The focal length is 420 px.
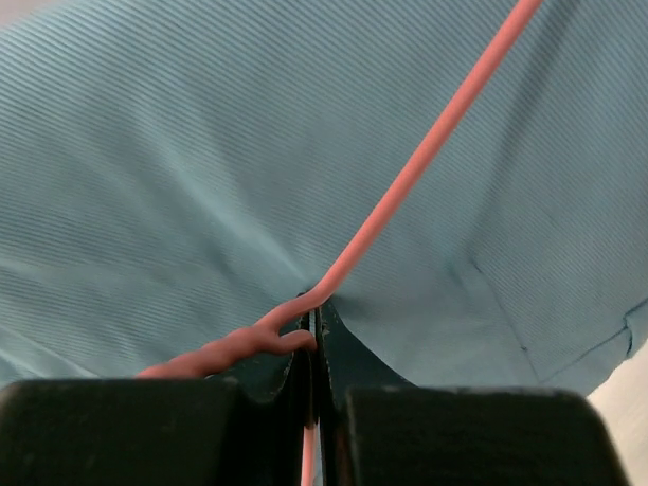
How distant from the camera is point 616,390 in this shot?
15.02 inches

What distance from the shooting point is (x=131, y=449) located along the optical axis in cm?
3.0

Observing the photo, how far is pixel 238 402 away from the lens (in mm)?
34

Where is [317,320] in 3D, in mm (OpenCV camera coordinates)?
(-2, 22, 120)

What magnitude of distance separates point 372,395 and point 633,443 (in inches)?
17.84

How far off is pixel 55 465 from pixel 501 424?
0.03 metres

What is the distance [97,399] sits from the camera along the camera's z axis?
33 millimetres

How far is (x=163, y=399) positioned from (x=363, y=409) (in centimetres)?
1.6

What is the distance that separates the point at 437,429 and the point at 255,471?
0.075 feet

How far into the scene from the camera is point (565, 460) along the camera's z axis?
0.099ft

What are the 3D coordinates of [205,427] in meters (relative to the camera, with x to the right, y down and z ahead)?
(-0.009, 0.014, 0.032)

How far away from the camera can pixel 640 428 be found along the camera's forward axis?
0.36m

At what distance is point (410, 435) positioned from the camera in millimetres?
31

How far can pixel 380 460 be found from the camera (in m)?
0.03

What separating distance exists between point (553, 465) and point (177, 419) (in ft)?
0.09

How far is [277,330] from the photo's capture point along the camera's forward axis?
0.11 meters

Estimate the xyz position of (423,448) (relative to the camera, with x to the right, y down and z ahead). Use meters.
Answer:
(0.007, 0.015, 0.031)

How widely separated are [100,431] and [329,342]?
0.07m
